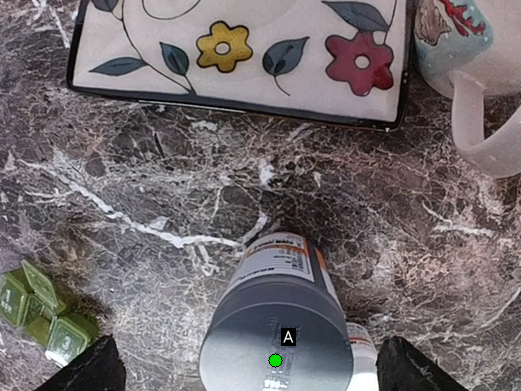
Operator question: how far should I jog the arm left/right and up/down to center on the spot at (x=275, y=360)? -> 7 mm right and 4 mm down
